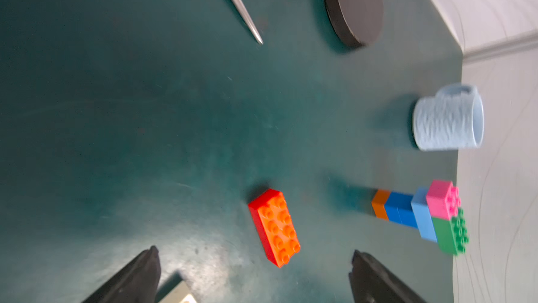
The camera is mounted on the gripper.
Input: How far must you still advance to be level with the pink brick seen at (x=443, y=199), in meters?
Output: For the fingertips to be even with the pink brick seen at (x=443, y=199), the arm must advance 0.129 meters.
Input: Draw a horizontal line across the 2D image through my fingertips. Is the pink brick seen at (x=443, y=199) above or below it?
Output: The pink brick seen at (x=443, y=199) appears above the fingertips in the 2D image.
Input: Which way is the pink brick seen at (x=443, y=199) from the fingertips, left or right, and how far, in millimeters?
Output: Compared with the fingertips, the pink brick seen at (x=443, y=199) sits off to the side by 224 millimeters right.
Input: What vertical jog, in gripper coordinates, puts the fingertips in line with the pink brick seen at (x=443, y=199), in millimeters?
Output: The TCP, moving up or down in the end effector's frame to center on the pink brick seen at (x=443, y=199), needs to go 71 millimeters down.
